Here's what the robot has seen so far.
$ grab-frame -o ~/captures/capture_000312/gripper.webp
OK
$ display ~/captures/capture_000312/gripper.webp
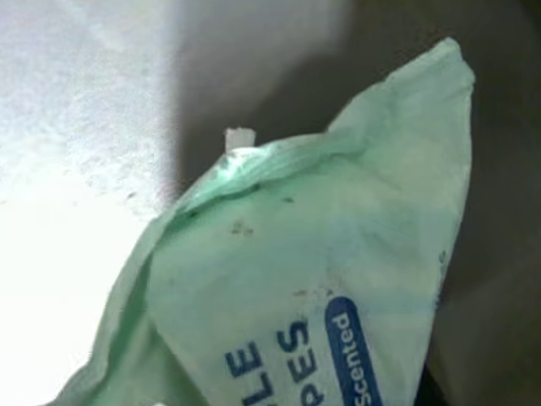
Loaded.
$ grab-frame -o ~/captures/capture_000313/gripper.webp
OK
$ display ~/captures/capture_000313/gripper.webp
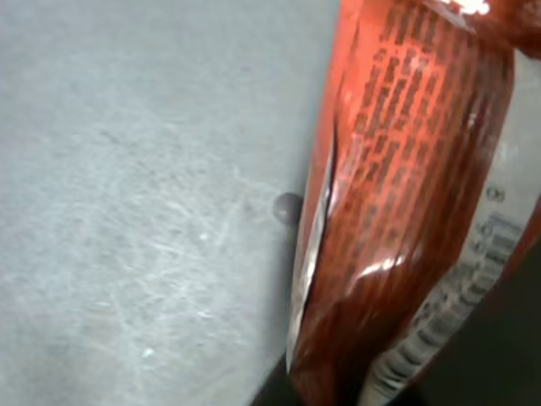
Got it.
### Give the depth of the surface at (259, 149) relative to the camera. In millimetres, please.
84 mm.

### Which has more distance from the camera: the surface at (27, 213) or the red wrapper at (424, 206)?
The surface at (27, 213).

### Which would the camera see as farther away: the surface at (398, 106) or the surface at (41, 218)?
The surface at (41, 218).

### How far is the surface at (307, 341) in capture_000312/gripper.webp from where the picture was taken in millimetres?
76 mm.

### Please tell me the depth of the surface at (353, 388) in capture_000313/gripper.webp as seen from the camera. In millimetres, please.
74 mm.

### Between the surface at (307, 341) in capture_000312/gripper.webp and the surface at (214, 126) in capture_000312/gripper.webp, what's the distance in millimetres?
67 mm.

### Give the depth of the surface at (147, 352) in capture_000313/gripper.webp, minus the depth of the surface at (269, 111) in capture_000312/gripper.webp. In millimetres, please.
-23 mm.

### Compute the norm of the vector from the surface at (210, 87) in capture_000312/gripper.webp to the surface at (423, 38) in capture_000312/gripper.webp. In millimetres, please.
60 mm.

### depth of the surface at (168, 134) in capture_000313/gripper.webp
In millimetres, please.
86 mm.

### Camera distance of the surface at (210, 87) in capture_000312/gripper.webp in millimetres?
119 mm.

